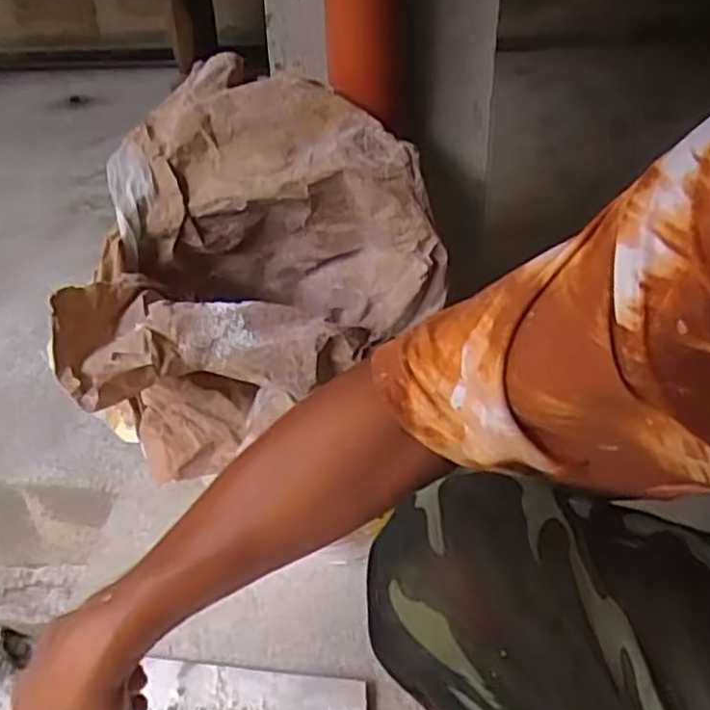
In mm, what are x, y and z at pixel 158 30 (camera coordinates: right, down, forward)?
(-720, -1189, 2651)

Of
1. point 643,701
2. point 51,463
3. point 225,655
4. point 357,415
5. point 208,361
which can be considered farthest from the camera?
point 51,463

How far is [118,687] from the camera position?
428 mm

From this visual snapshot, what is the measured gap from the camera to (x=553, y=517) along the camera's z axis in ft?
1.171

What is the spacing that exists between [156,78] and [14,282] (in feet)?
4.276

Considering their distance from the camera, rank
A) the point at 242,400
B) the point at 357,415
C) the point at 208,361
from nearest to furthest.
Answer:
the point at 357,415 < the point at 208,361 < the point at 242,400

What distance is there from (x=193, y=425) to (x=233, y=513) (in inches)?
10.84

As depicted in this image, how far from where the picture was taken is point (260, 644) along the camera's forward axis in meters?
0.750

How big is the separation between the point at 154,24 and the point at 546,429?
267.8 cm

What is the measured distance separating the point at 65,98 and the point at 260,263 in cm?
187.7

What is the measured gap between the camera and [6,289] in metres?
1.344

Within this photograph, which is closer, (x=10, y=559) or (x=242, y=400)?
(x=242, y=400)

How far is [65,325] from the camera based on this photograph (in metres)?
0.577

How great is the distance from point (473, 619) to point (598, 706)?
0.209 feet

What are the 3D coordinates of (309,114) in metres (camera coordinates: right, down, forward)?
(-0.045, -0.240, 0.730)

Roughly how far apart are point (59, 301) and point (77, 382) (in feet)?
0.294

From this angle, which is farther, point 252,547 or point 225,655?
point 225,655

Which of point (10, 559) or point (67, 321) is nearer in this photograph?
point (67, 321)

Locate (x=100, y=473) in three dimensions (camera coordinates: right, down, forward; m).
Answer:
(-0.329, 0.153, 0.952)

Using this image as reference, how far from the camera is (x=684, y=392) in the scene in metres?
0.328

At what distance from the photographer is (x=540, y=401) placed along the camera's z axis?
1.191ft

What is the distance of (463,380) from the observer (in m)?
0.385

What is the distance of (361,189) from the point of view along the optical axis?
685 mm
